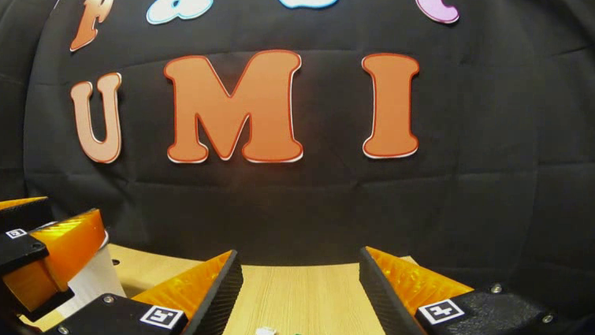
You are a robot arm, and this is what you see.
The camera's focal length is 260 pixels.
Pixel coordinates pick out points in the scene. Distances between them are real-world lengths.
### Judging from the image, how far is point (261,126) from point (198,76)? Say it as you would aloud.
Twenty-two centimetres.

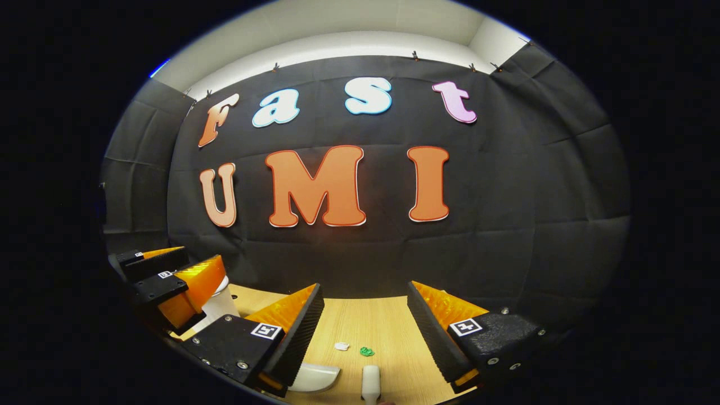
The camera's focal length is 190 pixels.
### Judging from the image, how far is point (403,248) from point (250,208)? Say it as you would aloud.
Sixty-one centimetres.

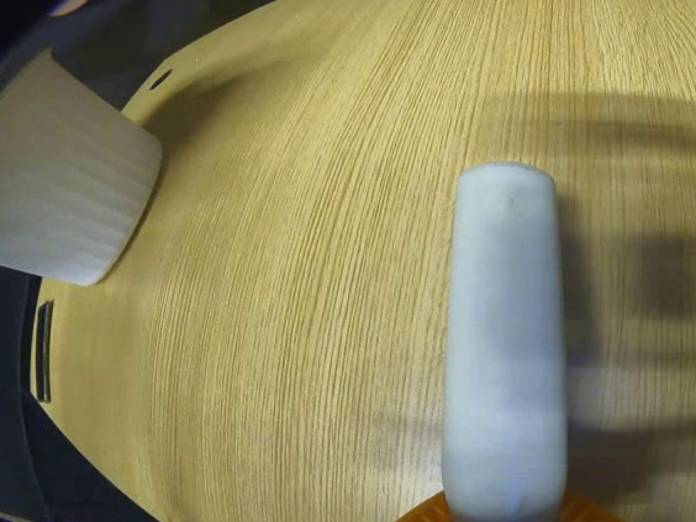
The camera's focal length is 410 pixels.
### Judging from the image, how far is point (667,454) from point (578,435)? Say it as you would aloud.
Four centimetres.

